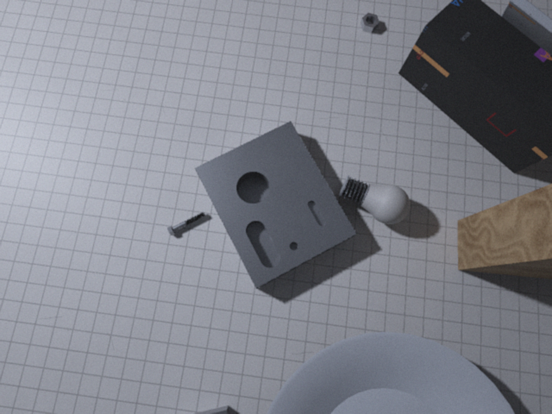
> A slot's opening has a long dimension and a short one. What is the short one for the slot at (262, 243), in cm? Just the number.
1.4
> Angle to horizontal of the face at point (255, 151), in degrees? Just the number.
0
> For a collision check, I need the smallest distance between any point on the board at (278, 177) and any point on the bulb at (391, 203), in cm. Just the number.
0.4
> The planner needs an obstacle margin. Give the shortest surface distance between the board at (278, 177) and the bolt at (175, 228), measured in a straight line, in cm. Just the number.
0.9
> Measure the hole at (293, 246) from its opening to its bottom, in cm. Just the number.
0.7
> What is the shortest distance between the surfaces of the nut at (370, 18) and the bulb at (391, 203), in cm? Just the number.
13.2
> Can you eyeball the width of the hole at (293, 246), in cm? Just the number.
0.6
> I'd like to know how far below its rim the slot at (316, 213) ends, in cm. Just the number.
0.4
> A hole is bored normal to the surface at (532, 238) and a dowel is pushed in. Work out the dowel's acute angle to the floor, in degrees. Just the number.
0
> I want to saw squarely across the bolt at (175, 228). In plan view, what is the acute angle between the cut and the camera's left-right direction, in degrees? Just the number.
60
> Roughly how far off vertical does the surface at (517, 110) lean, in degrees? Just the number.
0
